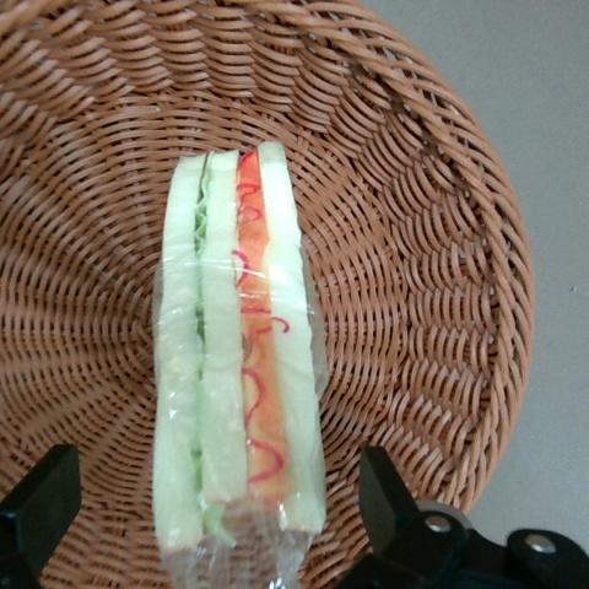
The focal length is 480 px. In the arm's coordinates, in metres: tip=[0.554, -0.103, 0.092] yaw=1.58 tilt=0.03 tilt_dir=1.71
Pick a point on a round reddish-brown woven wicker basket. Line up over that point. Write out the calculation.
Round reddish-brown woven wicker basket: pixel (25, 138)
Spot straight below the gripper: (223, 453)
Gap right in the picture ≈ -0.089 m
Gap up in the picture ≈ 0.117 m
Picture right, in the arm's axes = (cos(yaw), sin(yaw)) = (cos(1.58), sin(1.58)) = (-0.009, 1.000)
Picture up, in the arm's axes = (-sin(yaw), cos(yaw)) = (-1.000, -0.009)
Move = gap right × picture right + gap up × picture up = -0.089 × (-0.009, 1.000) + 0.117 × (-1.000, -0.009) = (-0.116, -0.090) m
Target = tip + move = (0.554, -0.103) + (-0.116, -0.090) = (0.438, -0.193) m
Length of the move = √((-0.116)² + (-0.090)²) = 0.147 m
Lined up to begin with (within 0.02 m)? 0.147 ≥ 0.02, so no
